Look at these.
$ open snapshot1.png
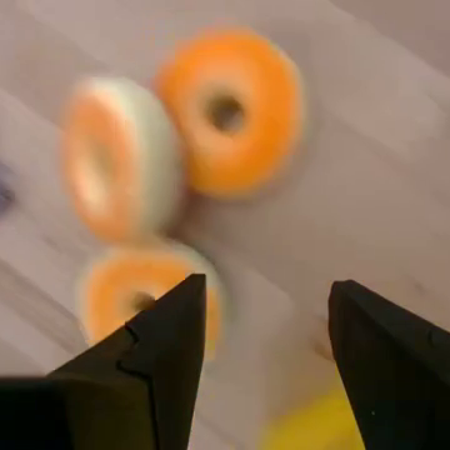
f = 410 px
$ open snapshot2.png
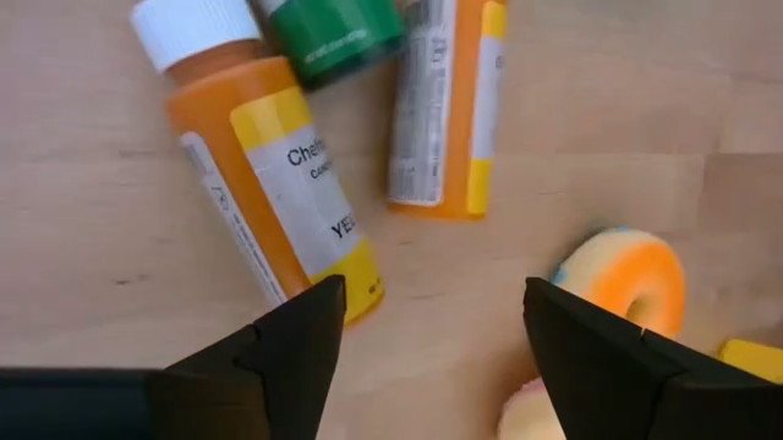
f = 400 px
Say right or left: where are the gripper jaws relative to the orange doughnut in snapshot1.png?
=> right
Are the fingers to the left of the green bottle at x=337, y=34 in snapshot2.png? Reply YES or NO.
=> NO
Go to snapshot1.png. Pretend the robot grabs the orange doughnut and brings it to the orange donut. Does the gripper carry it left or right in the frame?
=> right
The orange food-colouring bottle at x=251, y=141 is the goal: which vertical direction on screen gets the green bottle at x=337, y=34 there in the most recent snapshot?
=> down
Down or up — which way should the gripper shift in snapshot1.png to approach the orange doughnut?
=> up
